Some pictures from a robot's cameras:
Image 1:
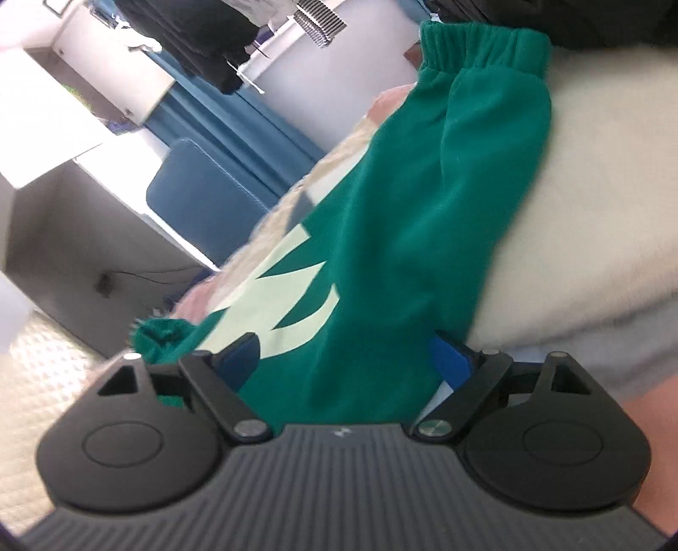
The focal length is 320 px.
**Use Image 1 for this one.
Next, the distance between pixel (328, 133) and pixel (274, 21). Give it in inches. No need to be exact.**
43 in

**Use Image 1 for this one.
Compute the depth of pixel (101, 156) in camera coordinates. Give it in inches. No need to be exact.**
44 in

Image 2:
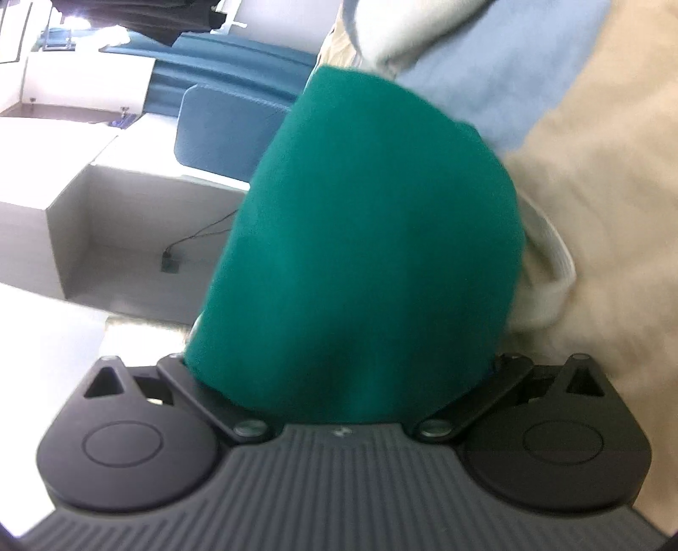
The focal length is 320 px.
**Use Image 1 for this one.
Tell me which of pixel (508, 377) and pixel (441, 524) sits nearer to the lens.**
pixel (441, 524)

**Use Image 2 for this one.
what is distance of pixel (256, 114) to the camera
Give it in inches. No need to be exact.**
43 in

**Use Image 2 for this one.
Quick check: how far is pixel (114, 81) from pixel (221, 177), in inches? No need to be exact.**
49 in

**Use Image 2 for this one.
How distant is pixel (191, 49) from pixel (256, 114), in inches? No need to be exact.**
39 in

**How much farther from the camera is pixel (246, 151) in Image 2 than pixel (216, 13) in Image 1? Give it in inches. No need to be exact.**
18 in

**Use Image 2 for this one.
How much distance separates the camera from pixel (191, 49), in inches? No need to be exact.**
56 in

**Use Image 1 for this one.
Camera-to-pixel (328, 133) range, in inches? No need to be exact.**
82 in

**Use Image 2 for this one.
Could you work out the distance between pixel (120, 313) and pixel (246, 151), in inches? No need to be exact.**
33 in

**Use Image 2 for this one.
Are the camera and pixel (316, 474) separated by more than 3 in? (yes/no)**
no

